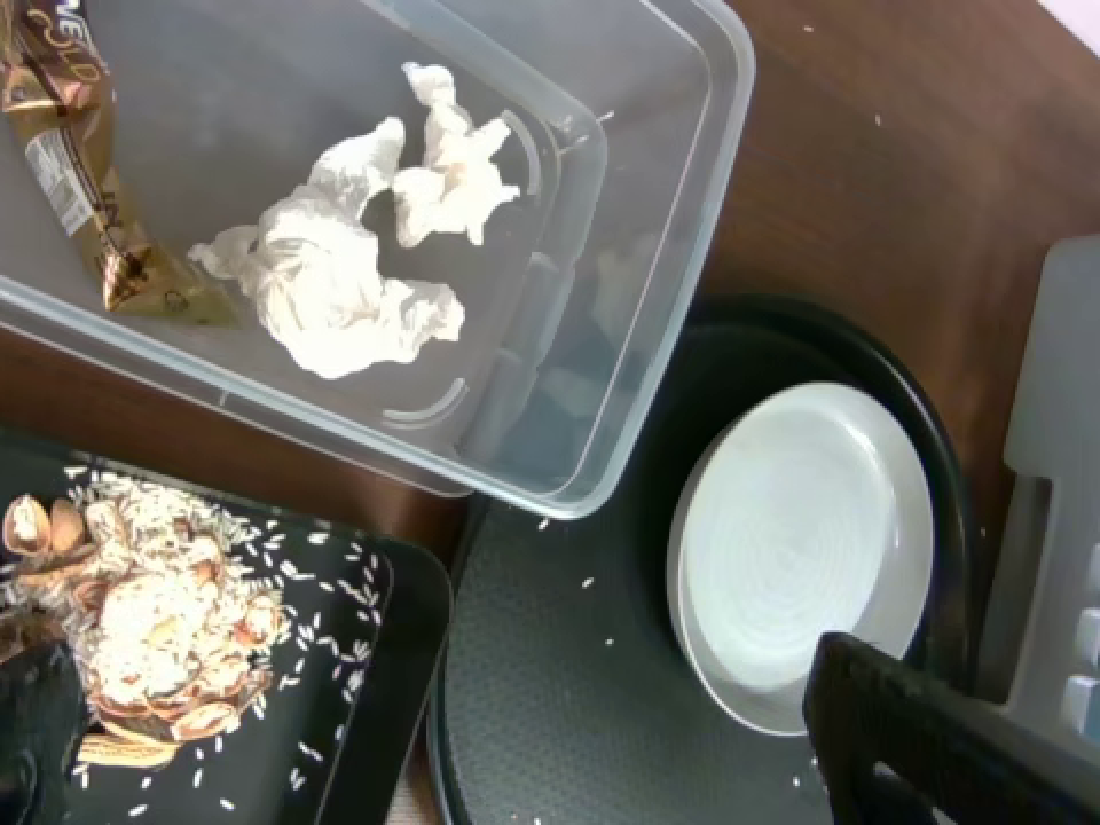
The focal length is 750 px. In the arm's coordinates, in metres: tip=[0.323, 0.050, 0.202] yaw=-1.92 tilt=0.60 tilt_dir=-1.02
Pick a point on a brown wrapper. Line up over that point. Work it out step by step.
Brown wrapper: at (53, 72)
Spot straight below the gripper: (236, 500)
Offset right in the image ≈ -0.062 m
Offset up in the image ≈ 0.141 m
Image right, in the arm's axes = (cos(yaw), sin(yaw)) = (cos(-1.92), sin(-1.92)) = (-0.342, -0.940)
Image up, in the arm's axes = (-sin(yaw), cos(yaw)) = (0.940, -0.342)
Move = offset right × image right + offset up × image up = -0.062 × (-0.342, -0.940) + 0.141 × (0.940, -0.342) = (0.154, 0.010) m
Target = tip + move = (0.323, 0.050) + (0.154, 0.010) = (0.477, 0.060) m
Distance to move = √(0.154² + 0.010²) = 0.154 m
Already lined up (within 0.02 m)? 0.154 ≥ 0.02, so no
